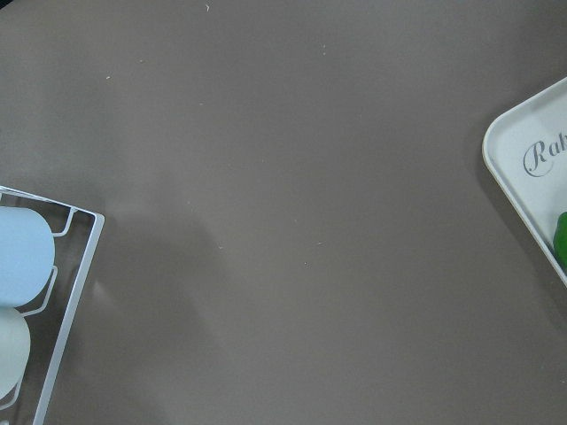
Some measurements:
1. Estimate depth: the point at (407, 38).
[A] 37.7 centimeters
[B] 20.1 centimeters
A
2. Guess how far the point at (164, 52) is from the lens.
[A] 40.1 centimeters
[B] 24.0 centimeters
A
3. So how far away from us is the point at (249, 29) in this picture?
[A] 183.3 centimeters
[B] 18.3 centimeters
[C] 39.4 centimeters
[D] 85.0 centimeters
C
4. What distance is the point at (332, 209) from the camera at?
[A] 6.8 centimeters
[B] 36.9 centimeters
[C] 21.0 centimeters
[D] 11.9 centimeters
B
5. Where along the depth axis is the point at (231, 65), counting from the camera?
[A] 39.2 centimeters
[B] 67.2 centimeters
A
